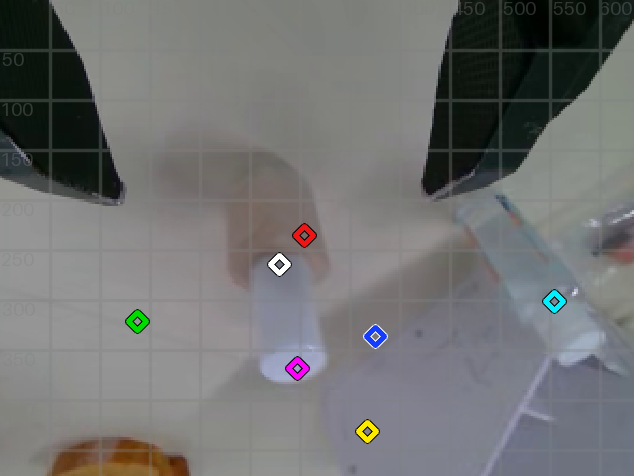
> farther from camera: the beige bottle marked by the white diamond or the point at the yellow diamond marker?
The point at the yellow diamond marker.
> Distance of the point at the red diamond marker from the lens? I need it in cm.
18.6 cm.
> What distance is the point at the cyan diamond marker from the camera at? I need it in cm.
19.5 cm.
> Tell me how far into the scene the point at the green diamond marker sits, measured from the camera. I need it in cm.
27.4 cm.
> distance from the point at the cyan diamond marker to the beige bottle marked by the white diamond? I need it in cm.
12.0 cm.
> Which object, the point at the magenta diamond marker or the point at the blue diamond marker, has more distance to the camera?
The point at the blue diamond marker.
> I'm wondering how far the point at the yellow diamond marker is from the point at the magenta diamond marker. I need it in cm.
19.5 cm.
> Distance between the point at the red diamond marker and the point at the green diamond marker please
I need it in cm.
14.6 cm.
